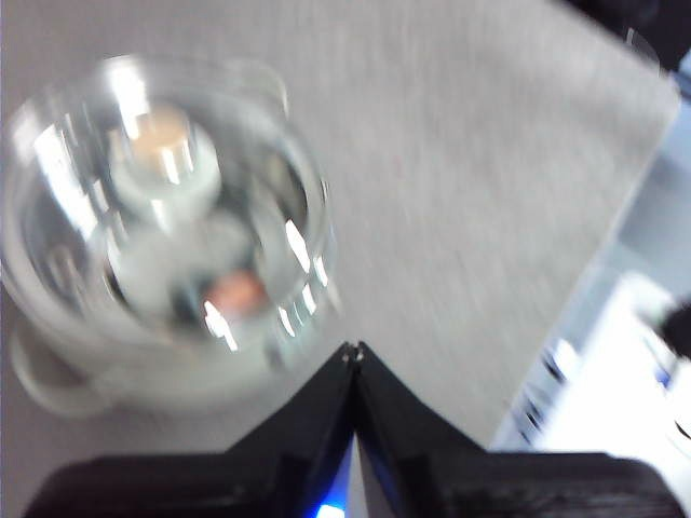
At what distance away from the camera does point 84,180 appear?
1.323ft

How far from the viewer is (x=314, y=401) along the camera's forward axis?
0.095 metres

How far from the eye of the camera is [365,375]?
109 millimetres

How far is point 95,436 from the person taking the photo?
0.408 m

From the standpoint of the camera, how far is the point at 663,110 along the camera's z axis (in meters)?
0.730

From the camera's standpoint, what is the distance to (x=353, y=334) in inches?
19.24

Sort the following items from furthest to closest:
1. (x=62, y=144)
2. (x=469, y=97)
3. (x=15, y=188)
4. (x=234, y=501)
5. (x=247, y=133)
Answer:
(x=469, y=97), (x=247, y=133), (x=62, y=144), (x=15, y=188), (x=234, y=501)

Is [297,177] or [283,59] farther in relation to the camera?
[283,59]

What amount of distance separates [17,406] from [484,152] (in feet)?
1.842

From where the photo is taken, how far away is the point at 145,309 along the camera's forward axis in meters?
0.416

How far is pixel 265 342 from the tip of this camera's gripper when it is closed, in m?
0.251

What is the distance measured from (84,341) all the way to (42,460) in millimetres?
153

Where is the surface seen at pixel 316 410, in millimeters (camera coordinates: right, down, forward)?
(-7, 28, 92)

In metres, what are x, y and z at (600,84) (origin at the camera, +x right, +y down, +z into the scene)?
(0.365, -0.259, 0.729)

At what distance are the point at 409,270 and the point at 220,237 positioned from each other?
0.659 ft

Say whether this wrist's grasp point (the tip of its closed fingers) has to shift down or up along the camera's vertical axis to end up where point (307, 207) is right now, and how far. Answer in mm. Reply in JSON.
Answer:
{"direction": "up", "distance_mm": 70}

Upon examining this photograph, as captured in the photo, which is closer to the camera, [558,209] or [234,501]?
[234,501]

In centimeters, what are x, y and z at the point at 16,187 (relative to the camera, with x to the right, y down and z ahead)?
(-23.7, -5.1, 34.6)

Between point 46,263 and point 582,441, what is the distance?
1.614 feet

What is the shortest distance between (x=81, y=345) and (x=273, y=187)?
0.218 meters

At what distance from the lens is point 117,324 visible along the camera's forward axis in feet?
1.075

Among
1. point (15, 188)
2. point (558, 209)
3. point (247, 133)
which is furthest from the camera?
point (558, 209)

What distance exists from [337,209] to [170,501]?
50.5 centimetres

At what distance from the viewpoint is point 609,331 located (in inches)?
21.63

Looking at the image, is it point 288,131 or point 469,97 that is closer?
point 288,131

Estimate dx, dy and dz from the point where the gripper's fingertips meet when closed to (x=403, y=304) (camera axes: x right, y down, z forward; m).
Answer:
(0.052, 0.020, 0.379)

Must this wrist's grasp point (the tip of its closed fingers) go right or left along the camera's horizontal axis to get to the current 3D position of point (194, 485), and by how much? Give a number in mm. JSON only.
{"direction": "left", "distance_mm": 17}
